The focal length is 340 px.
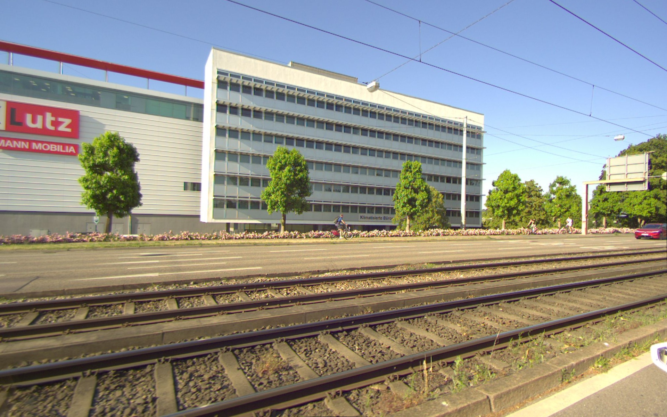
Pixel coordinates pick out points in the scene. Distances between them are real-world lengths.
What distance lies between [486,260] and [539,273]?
263 cm

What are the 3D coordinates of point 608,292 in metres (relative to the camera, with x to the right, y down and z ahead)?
(6.29, 1.80, 7.90)

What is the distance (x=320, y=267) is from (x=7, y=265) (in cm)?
934

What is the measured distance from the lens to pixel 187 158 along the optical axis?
64.2 metres

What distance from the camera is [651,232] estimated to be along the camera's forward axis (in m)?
33.1

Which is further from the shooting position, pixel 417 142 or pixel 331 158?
pixel 417 142

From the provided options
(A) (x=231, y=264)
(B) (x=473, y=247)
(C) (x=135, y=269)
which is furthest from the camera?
(B) (x=473, y=247)

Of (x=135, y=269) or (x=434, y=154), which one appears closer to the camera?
(x=135, y=269)

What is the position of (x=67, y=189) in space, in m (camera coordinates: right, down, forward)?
(-43.62, -3.38, 55.64)

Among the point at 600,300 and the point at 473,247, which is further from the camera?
the point at 473,247

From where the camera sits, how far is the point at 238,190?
171 ft

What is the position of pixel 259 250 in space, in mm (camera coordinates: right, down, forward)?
(-3457, 1695, 15391)

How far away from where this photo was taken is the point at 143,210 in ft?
200

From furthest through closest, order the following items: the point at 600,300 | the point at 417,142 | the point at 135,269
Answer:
the point at 417,142 → the point at 135,269 → the point at 600,300

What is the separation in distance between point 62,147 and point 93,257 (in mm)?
56542

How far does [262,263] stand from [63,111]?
62.4 metres

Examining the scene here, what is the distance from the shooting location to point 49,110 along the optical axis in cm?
5400

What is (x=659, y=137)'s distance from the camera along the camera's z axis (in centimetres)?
5977

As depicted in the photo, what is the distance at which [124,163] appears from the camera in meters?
22.7

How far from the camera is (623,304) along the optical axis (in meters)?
6.36

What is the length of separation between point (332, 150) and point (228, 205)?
19.9 meters

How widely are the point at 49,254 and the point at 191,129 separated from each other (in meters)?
56.3

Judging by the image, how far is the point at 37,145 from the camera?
53.5 metres
